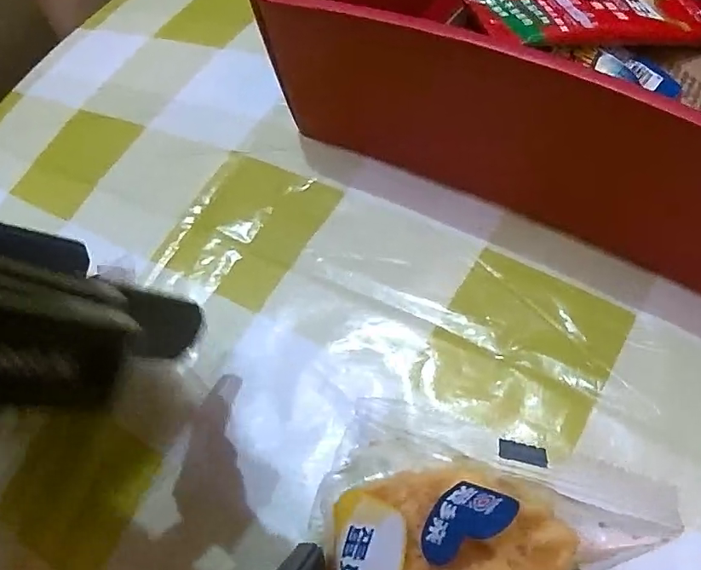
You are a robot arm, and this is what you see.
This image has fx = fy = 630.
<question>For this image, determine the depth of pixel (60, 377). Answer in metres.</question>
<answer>approx. 0.100 metres</answer>
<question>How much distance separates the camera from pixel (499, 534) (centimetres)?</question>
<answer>approx. 10.6 centimetres</answer>
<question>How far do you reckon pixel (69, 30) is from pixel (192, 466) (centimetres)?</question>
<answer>approx. 37.7 centimetres</answer>
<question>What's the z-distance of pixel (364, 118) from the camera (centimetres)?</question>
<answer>approx. 21.9 centimetres</answer>
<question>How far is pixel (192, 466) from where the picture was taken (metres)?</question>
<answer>approx. 0.190 metres</answer>
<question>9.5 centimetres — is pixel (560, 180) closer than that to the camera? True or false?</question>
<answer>false</answer>
